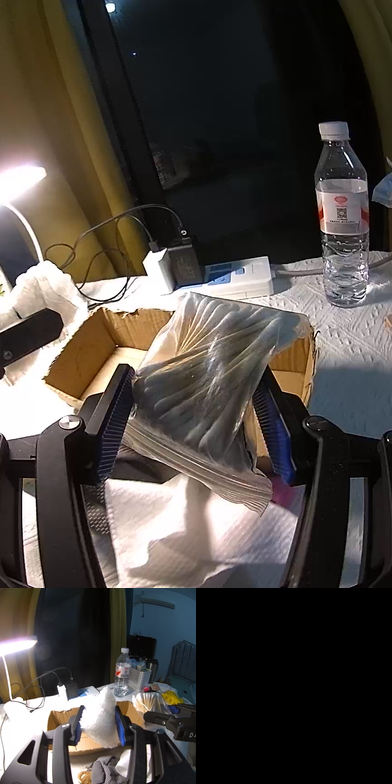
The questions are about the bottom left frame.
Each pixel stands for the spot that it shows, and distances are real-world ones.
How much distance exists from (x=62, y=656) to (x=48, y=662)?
12.3cm

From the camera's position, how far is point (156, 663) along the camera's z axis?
1.545 ft

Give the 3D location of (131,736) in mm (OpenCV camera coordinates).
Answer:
(30, 44, 69)

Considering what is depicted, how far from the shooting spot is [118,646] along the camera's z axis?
2.956 ft

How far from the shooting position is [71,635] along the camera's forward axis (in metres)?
0.65

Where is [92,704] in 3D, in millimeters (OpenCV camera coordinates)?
(-6, 22, 104)

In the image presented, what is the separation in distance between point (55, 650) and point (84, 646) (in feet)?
0.89

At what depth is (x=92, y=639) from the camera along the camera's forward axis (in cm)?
78.2

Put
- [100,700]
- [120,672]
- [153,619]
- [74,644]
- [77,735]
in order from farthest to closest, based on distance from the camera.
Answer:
[153,619]
[74,644]
[120,672]
[100,700]
[77,735]

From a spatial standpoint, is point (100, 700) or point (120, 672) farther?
point (120, 672)

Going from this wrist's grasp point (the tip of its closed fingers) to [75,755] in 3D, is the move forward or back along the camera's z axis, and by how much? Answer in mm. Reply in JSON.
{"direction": "forward", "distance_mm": 48}

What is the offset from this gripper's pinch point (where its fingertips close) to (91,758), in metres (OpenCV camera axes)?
(-0.018, 0.151, 0.051)

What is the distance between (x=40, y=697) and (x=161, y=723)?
1.986ft

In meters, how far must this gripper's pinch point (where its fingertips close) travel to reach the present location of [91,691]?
0.28

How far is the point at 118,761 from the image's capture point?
0.16 metres

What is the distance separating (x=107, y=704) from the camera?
0.10 meters

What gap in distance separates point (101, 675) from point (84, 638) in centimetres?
46.4

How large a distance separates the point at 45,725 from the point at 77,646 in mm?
654

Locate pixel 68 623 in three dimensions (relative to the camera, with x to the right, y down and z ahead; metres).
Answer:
(-0.236, -0.492, 0.582)

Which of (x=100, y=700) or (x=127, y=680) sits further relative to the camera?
(x=127, y=680)

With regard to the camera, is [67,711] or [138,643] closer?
[67,711]

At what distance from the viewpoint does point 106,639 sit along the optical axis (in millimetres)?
873

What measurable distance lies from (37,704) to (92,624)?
775 mm

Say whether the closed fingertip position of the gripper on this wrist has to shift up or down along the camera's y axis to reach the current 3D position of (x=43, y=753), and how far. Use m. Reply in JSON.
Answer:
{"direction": "down", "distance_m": 0.020}

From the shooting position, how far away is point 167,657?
1.51m

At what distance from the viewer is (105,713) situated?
0.10 m

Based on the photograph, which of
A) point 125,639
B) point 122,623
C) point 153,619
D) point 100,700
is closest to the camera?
point 100,700
